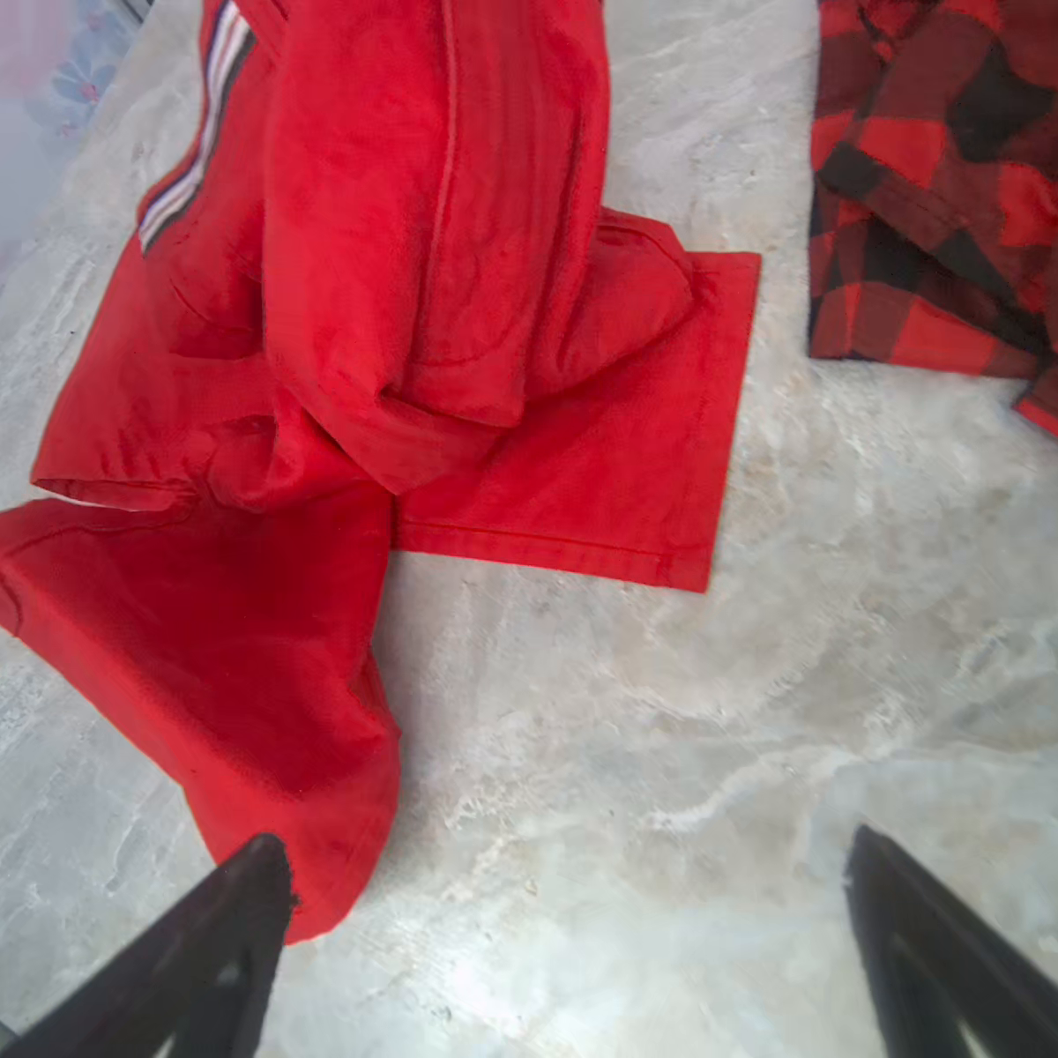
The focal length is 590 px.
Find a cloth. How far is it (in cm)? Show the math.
Location: (481, 387)
Endpoints: (63, 673), (605, 151)
Span in pixels = √((605 − 63)² + (673 − 151)²) = 752 px
Actual span ≈ 28.3 cm
Depth = focal length × actual span ÷ span in pixels = 590 × 28.3 ÷ 752 = 22.2 cm
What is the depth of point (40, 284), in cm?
48.2
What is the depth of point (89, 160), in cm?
51.8
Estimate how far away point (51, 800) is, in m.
0.335
